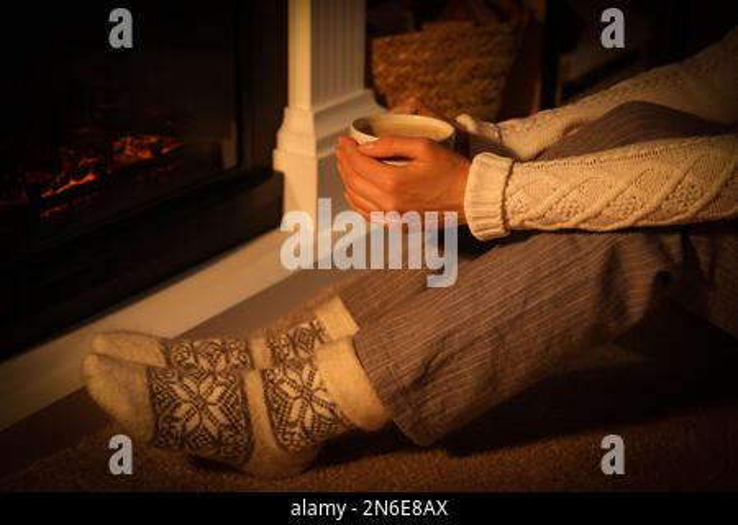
A grasp on the knitted wool sock at (241, 407) requires a jaw opening of about 0.1 metres.
Comparing the wicker basket with the knitted wool sock at (241, 407), the nearer to the camera is the knitted wool sock.
